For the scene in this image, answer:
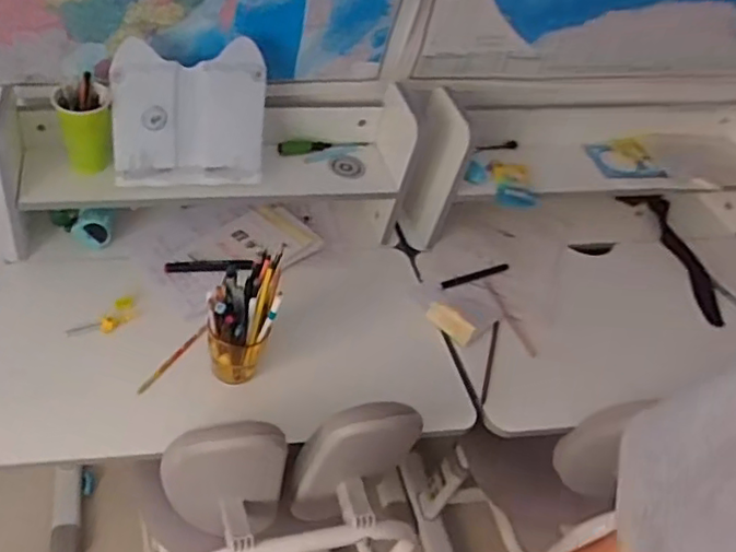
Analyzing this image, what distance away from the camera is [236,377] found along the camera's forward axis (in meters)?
0.925

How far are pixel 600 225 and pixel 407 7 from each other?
1.883 feet

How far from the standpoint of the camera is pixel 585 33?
126.9cm

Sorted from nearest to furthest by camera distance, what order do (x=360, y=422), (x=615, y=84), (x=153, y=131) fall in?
1. (x=360, y=422)
2. (x=153, y=131)
3. (x=615, y=84)

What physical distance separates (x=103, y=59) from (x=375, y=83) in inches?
18.82

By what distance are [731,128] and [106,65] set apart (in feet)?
3.964

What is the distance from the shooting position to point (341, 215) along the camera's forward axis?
3.981 ft

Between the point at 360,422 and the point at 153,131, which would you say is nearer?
the point at 360,422

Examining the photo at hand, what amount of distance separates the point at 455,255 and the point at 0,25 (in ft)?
2.756

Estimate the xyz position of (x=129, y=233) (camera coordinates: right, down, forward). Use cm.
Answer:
(-40.1, -7.2, 106.3)

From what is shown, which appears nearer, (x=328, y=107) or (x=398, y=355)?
(x=398, y=355)

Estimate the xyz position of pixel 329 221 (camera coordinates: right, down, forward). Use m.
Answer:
(-0.075, -0.098, 1.204)

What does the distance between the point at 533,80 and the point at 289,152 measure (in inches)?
18.58

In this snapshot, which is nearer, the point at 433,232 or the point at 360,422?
the point at 360,422

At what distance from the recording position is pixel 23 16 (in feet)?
2.916

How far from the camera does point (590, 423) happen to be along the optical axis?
3.327 ft

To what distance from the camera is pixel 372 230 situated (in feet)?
4.039

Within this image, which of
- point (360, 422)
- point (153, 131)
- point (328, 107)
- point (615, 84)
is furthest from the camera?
point (615, 84)

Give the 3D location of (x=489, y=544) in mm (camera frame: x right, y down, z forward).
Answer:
(236, 563, 1504)

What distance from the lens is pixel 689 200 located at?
4.941ft

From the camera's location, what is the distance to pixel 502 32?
4.004ft

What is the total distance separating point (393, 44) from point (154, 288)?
23.22 inches

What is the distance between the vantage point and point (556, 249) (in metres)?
1.359
